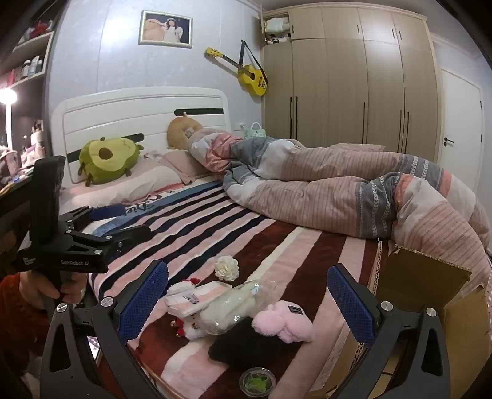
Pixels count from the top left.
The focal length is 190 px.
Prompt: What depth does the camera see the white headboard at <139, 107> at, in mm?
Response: 962 millimeters

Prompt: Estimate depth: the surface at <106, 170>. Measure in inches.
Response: 28.6 inches

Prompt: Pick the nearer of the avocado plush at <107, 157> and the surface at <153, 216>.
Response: the surface at <153, 216>

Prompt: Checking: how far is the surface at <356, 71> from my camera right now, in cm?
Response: 131.5 centimeters

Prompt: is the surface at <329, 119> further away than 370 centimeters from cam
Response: no

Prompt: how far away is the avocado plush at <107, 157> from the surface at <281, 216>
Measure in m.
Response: 0.863 meters

